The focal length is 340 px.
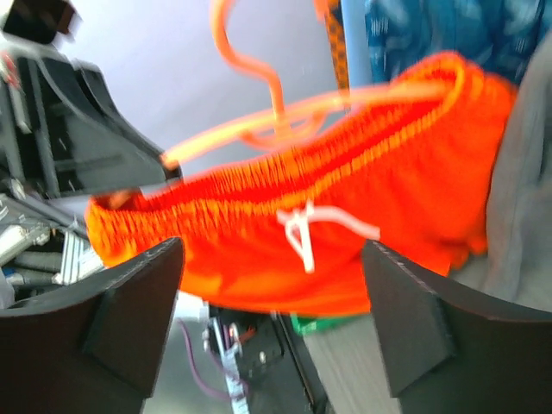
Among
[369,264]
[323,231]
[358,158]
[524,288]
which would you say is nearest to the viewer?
[369,264]

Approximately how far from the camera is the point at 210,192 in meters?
0.260

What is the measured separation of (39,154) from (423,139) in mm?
280

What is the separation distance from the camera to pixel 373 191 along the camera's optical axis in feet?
0.910

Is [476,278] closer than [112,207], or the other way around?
[112,207]

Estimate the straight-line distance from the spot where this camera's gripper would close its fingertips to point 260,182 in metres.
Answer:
0.115

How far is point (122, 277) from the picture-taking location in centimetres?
9.5

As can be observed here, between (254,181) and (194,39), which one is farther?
(194,39)

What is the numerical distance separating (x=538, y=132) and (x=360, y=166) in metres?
0.153

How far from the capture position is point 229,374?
1.953 ft

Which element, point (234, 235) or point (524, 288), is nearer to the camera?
point (234, 235)

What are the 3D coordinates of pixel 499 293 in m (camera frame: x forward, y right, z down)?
(0.471, 0.313, 0.123)

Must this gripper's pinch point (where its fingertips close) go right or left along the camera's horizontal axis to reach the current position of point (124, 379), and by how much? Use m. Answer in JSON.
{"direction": "left", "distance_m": 0.039}

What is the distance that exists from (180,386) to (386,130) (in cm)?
60.6

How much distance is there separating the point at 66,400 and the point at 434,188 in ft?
0.999

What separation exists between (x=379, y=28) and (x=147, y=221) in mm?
308

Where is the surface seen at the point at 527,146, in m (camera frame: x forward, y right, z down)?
(0.284, 0.212, -0.051)

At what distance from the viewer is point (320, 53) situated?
670 millimetres

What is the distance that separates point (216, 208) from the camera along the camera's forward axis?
0.257 meters

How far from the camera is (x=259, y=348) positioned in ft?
1.940

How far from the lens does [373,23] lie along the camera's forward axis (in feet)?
1.173

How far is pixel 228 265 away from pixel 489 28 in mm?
354

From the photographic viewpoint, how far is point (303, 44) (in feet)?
2.119

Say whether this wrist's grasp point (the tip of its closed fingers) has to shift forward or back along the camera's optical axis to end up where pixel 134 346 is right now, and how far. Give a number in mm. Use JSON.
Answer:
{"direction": "back", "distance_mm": 51}

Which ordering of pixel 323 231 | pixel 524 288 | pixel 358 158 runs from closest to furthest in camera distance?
pixel 358 158 → pixel 323 231 → pixel 524 288

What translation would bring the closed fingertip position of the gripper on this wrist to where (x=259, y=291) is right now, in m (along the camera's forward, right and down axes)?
(0.170, -0.014, 0.062)

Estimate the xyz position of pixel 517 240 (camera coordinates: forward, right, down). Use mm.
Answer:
(408, 294, 41)
